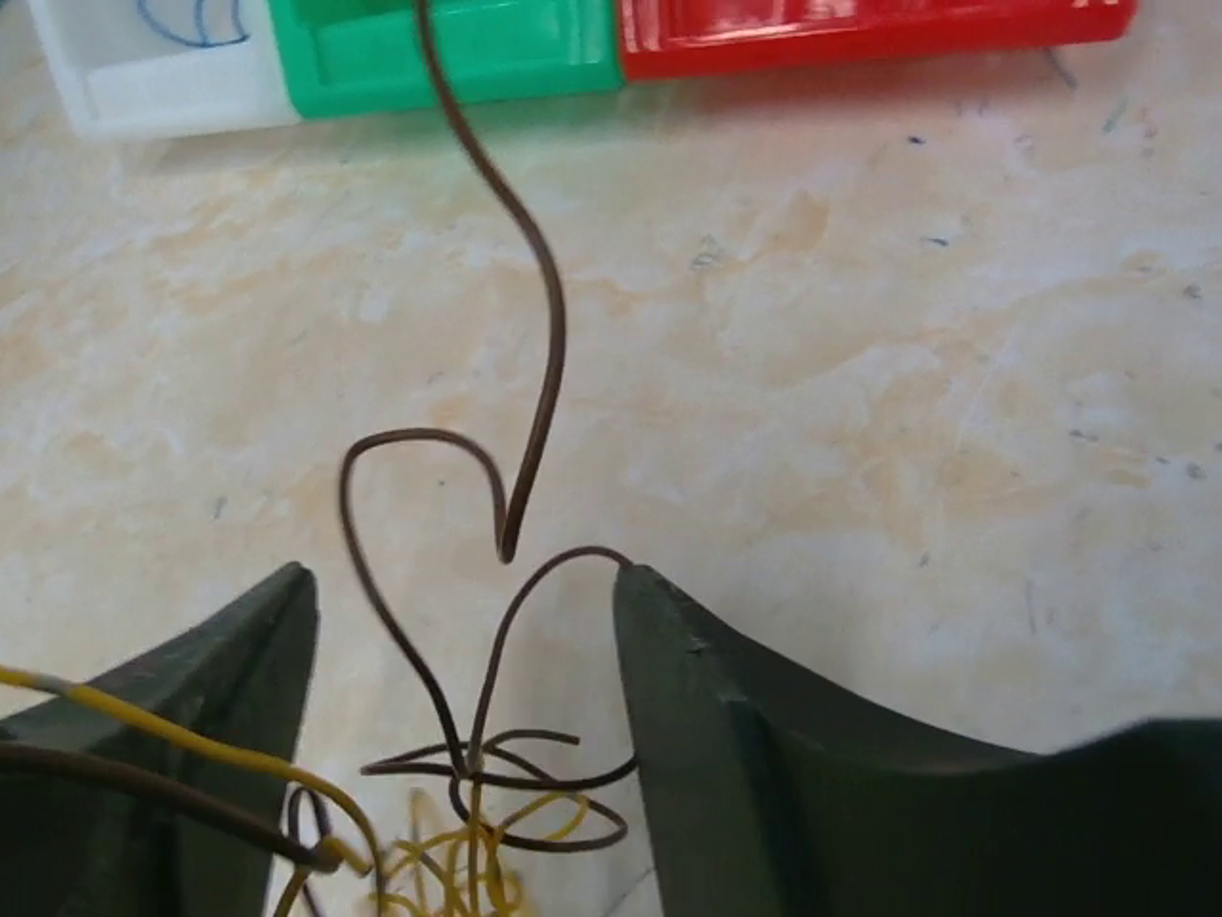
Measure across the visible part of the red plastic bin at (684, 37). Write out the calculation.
True size ≈ 11.7 cm
Edge pixels: (621, 40), (1112, 40)
Size in pixels = 1112 - 621 = 491 px
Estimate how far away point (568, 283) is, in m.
0.25
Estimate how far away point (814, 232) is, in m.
0.22
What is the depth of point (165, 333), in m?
0.32
